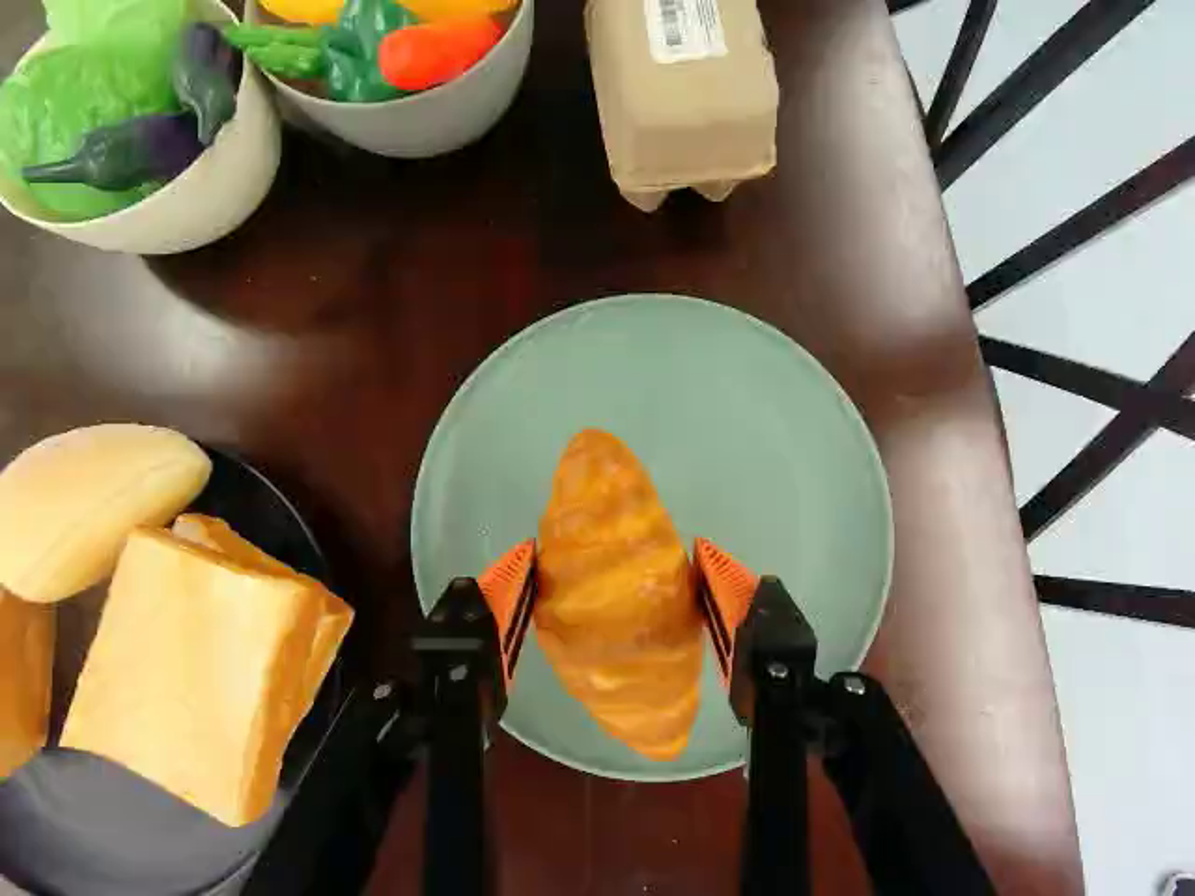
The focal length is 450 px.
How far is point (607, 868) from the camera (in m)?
0.228
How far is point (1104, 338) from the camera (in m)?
0.998
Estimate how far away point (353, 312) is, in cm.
27.6
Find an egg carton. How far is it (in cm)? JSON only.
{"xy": [686, 94], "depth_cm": 22.1}
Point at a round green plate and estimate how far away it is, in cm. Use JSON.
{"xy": [787, 469], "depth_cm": 25.0}
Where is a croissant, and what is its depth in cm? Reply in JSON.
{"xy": [613, 628], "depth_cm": 15.5}
